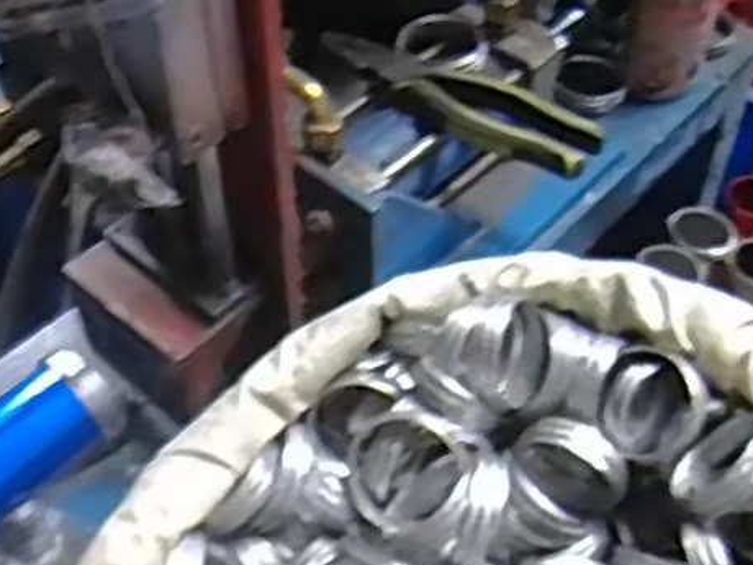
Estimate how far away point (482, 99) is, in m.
0.65
